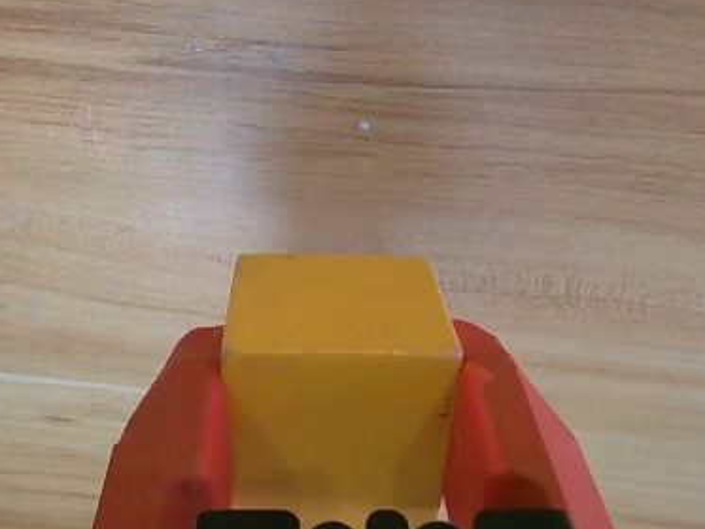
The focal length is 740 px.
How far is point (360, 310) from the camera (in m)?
0.133
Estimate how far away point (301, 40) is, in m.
0.179
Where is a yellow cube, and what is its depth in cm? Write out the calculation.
Pixel: (343, 354)
Edges: (229, 392), (454, 392)
Size in the image = 454 − 229 = 225 px
Real size ≈ 3.8 cm
Depth = focal length × real size / size in the image = 740 × 3.8 / 225 = 12.5 cm
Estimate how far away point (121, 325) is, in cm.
21.6
